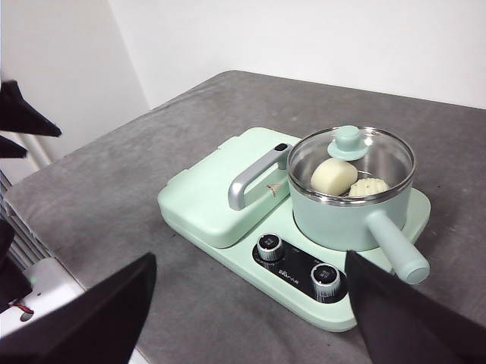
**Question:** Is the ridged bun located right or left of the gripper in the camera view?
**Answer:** right

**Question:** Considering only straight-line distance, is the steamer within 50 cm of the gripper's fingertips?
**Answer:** yes

